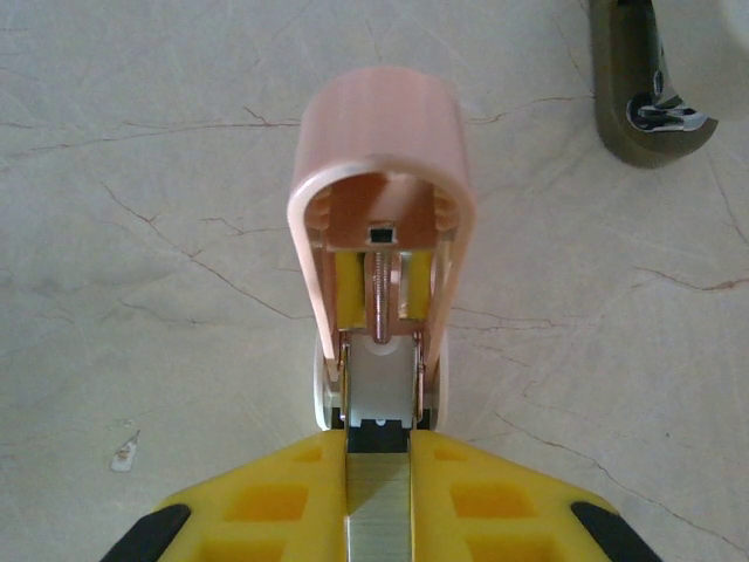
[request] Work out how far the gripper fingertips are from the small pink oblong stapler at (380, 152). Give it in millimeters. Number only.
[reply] 65
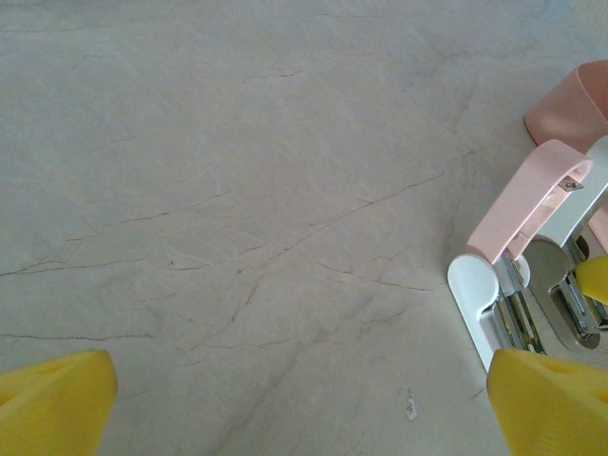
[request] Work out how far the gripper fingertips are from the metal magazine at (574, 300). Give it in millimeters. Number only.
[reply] 177
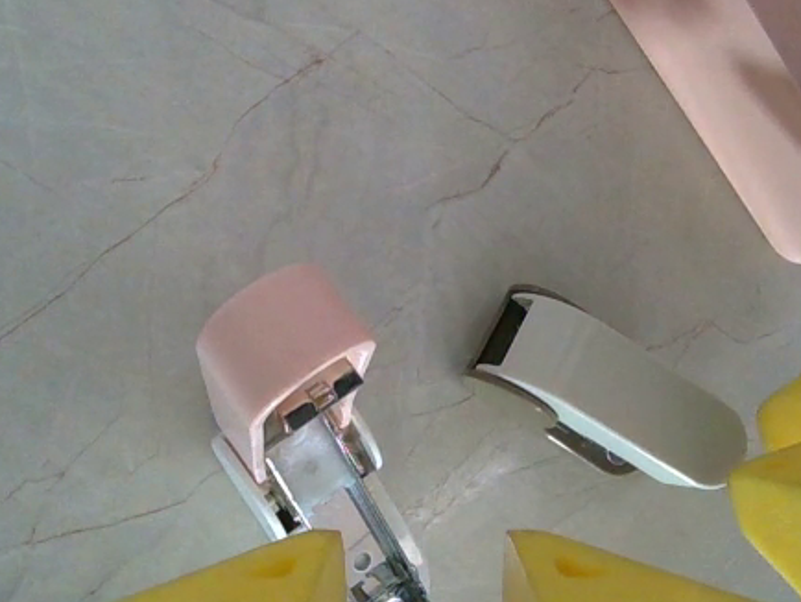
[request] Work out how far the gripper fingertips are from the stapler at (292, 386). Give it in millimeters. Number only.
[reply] 29
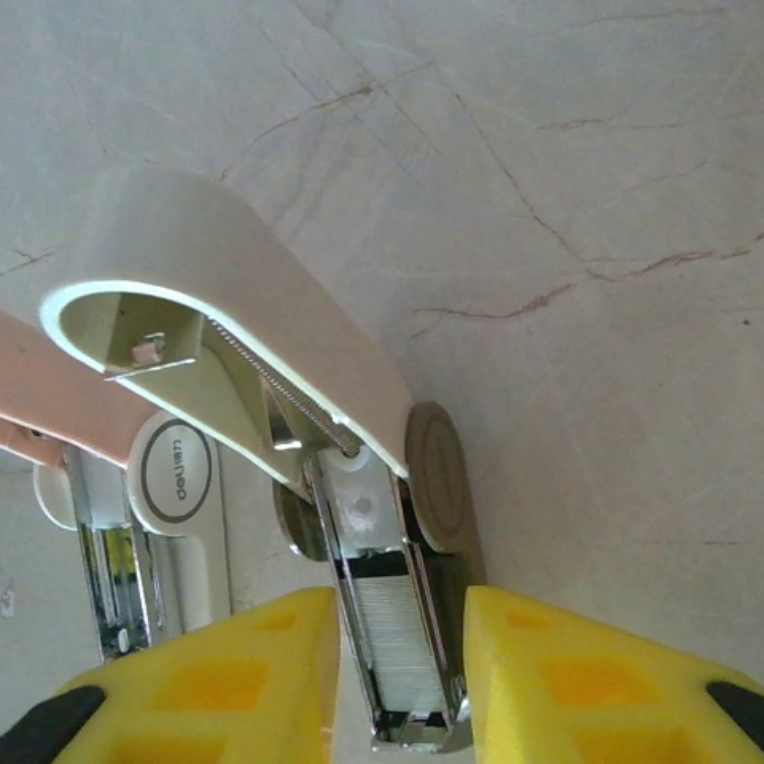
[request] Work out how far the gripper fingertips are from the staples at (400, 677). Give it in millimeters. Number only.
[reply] 23
